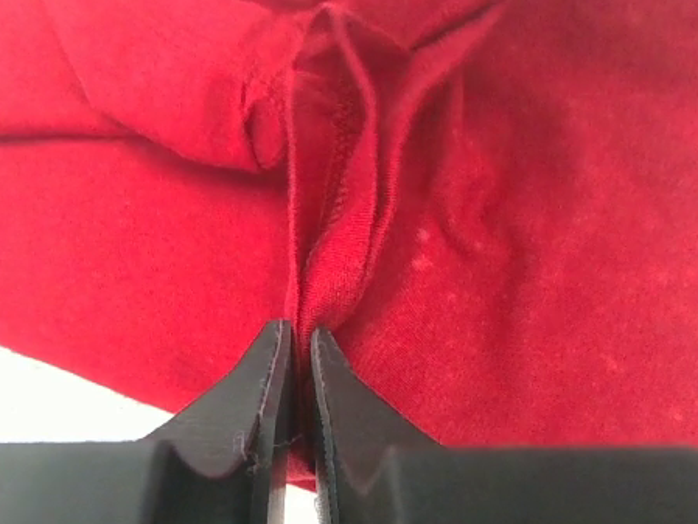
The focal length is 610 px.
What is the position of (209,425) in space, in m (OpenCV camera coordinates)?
(-0.019, 0.023, 0.083)

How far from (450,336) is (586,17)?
10.5 centimetres

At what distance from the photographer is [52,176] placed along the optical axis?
0.221 meters

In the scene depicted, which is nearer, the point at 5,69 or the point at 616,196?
the point at 616,196

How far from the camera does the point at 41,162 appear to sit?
0.223m

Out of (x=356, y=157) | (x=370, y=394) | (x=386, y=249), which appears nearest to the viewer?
(x=370, y=394)

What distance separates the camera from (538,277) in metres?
0.175

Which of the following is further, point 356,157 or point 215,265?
point 215,265

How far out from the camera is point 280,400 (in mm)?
108

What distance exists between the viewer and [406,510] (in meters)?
0.039

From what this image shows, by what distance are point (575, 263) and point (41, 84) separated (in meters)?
0.194

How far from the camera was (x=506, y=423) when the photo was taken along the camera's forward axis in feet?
0.562

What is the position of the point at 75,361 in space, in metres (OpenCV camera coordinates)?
(-0.097, 0.035, 0.208)

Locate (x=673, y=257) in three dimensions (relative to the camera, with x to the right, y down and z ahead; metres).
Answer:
(0.089, -0.001, 0.173)

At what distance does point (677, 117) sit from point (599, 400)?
84 millimetres

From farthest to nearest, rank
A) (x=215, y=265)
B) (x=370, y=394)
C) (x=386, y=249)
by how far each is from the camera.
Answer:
(x=215, y=265) > (x=386, y=249) > (x=370, y=394)

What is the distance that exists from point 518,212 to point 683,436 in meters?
0.073

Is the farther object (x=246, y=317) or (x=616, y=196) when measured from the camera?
(x=246, y=317)

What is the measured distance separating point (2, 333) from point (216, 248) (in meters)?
0.087

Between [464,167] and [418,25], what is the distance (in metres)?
0.048

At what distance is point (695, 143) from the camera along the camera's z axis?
0.179m

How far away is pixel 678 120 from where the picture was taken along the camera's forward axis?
0.593ft

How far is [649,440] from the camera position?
16.6 centimetres
